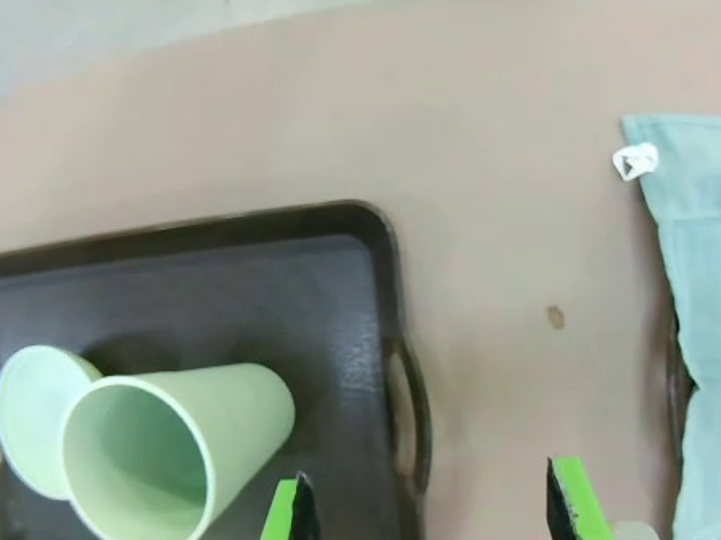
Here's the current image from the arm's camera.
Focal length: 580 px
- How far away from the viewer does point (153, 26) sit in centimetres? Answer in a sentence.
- Point (153, 26) appears at a camera distance of 141.6 cm.
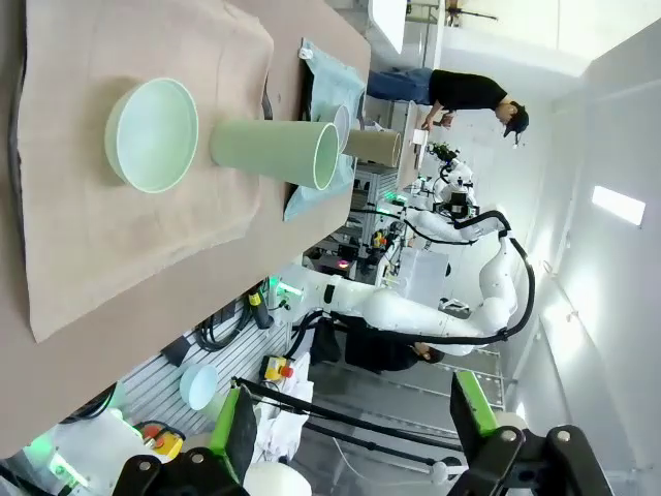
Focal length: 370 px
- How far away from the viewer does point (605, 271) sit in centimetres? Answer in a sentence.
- Point (605, 271) appears at a camera distance of 231.3 cm.
